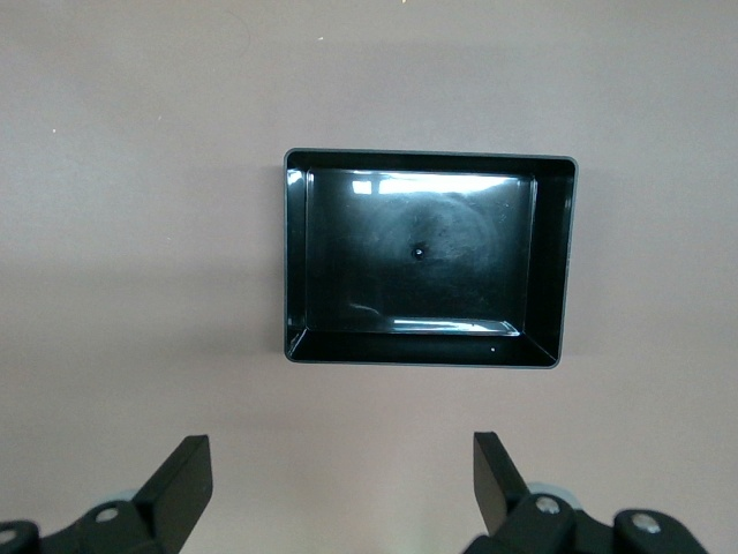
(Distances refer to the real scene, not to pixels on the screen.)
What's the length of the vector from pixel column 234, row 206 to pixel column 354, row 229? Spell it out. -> sixteen centimetres
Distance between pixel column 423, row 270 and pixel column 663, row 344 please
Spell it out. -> thirty-five centimetres
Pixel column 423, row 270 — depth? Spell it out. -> sixty centimetres
